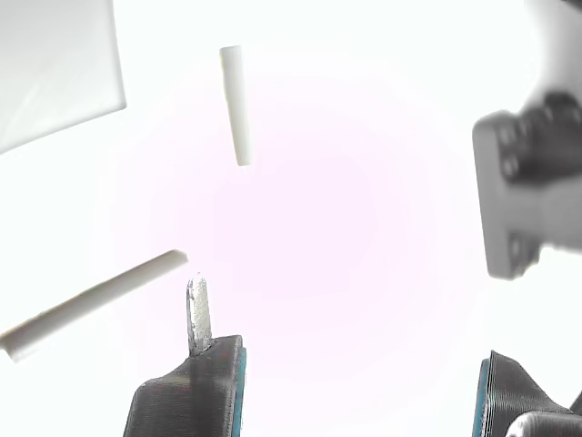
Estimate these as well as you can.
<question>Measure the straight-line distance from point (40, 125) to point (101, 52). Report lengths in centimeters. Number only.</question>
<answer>3.9</answer>
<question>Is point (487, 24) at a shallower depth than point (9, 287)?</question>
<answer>nope</answer>
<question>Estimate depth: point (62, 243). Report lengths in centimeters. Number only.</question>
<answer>22.9</answer>
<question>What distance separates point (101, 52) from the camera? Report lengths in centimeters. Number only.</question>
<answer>23.1</answer>
